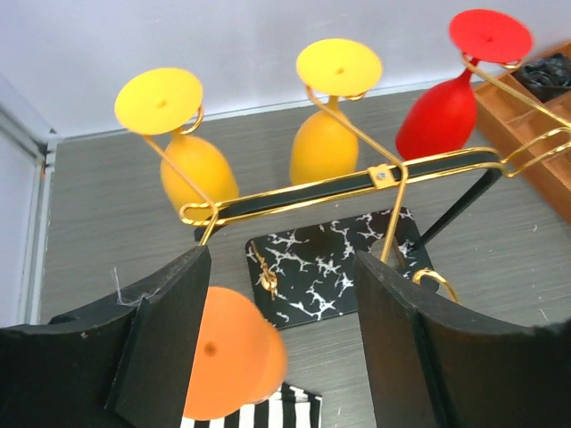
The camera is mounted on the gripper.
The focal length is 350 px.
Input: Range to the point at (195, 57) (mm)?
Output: 539 mm
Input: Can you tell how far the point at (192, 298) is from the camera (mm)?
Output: 122 mm
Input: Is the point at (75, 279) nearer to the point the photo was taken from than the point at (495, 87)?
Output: yes
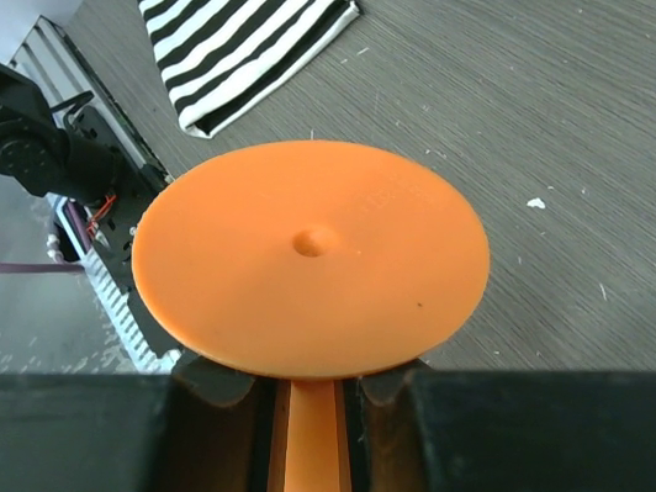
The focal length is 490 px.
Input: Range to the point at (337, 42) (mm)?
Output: 399 mm
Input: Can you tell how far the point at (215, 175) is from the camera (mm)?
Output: 116 mm
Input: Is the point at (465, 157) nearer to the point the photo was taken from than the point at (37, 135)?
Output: yes
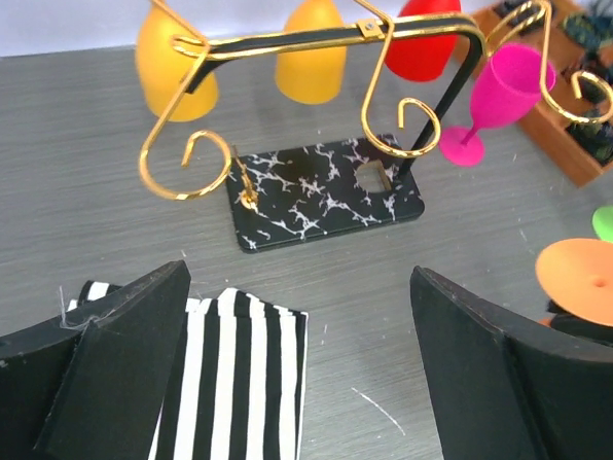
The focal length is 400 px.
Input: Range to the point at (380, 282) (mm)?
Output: 532 mm
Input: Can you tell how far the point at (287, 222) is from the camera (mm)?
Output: 531 mm
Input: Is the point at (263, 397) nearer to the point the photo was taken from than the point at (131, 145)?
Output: yes
